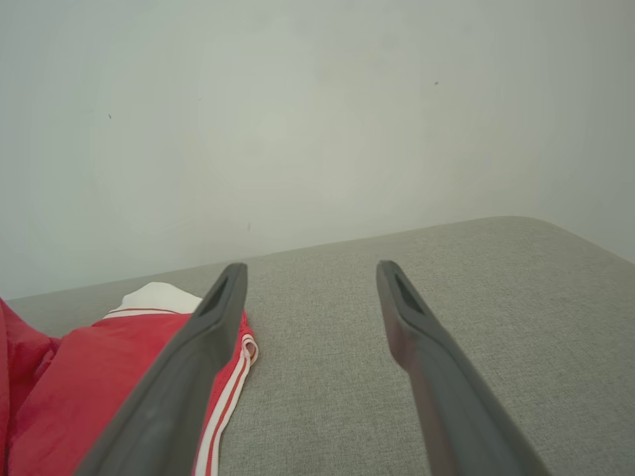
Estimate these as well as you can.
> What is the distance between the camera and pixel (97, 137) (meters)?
0.608
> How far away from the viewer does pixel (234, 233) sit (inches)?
26.4
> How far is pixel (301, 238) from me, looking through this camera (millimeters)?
674
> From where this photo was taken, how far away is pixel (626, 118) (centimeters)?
58.7
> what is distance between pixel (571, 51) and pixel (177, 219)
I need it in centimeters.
78.3
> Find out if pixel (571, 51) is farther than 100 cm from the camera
no
